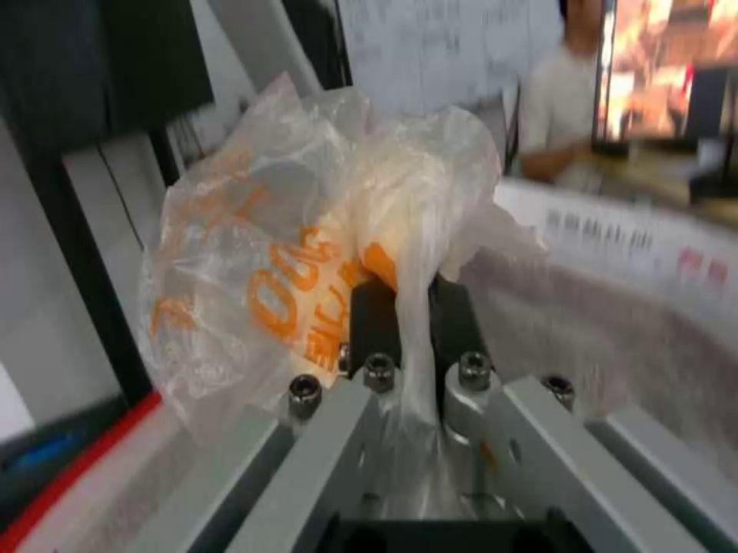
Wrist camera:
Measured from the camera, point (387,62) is 8 ft away.
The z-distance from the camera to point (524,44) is 8 ft.
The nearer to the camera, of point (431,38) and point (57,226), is point (57,226).
